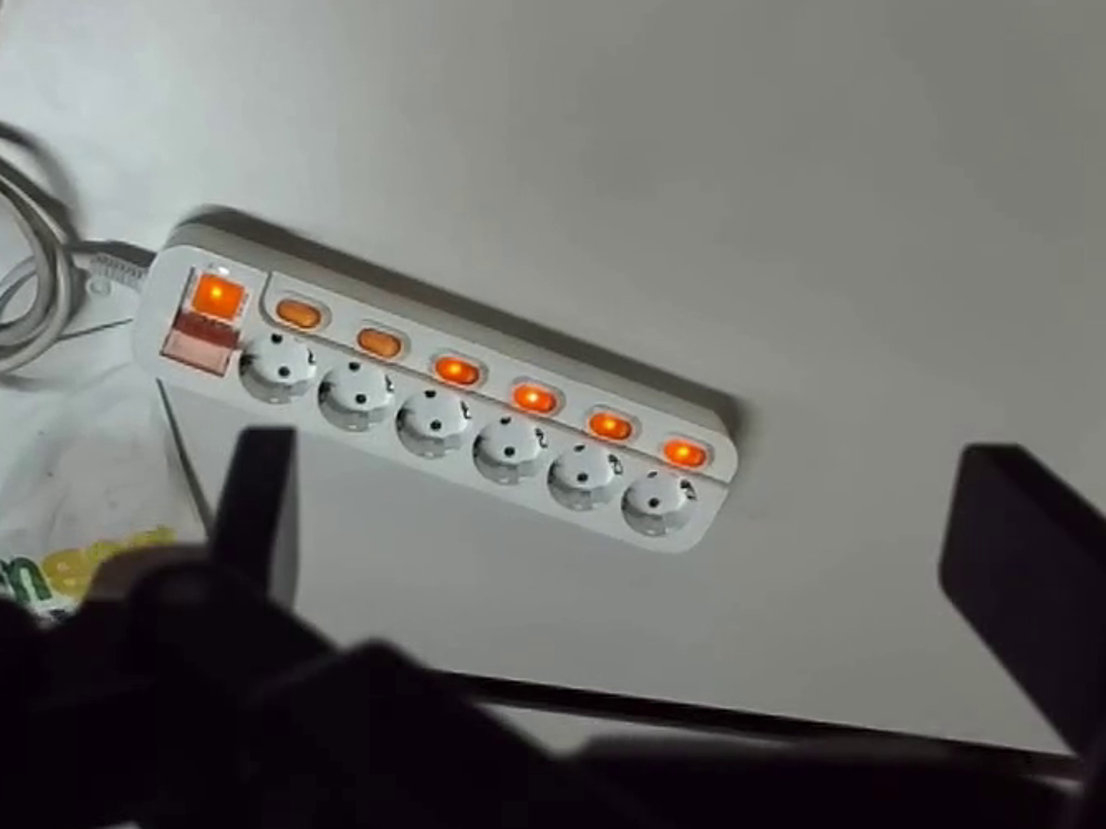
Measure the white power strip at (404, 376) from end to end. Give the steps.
Real size ≈ 31.4 cm
Opposite edges: (145, 281), (725, 494)
Apparent size = √((725 - 145)² + (494 - 281)²) = 618 px
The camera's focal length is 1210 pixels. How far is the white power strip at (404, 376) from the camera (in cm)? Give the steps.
Depth = focal length × real size / apparent size = 1210 × 31.4 / 618 = 61.5 cm
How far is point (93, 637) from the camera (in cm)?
11.5
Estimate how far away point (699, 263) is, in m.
0.621
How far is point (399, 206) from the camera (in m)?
0.609
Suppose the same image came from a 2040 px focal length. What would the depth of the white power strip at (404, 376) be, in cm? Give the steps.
Depth = focal length × real size / apparent size = 2040 × 31.4 / 618 = 103.7 cm
